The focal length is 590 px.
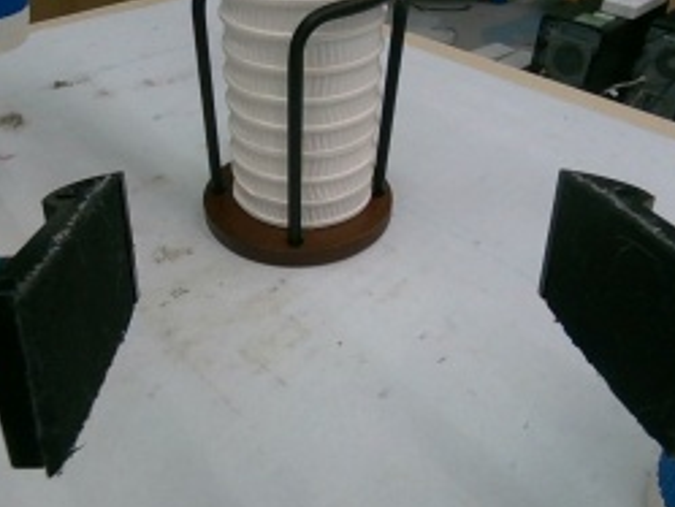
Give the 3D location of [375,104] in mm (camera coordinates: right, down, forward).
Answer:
(18, -74, 291)

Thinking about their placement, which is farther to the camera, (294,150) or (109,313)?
(294,150)

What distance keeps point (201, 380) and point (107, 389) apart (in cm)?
3.9

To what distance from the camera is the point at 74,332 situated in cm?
8.1

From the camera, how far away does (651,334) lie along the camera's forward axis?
0.283 feet

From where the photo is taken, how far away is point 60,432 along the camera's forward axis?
0.076 metres

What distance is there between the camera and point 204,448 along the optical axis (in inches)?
8.66

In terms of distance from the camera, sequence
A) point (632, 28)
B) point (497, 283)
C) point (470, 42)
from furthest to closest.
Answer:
point (470, 42), point (632, 28), point (497, 283)

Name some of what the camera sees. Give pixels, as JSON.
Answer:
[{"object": "black wire holder", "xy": [296, 234]}]

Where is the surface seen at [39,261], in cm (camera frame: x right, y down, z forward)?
(-3.8, 0.1, 7.3)

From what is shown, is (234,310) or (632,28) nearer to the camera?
(234,310)

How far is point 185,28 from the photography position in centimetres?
57.2

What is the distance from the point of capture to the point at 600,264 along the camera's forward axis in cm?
9.8

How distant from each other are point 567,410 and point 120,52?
46.8 cm

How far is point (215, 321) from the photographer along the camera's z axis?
270mm

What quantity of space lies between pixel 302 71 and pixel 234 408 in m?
0.138

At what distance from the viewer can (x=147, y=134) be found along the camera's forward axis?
40.5 cm

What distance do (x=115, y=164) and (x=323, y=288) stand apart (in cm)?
17.6
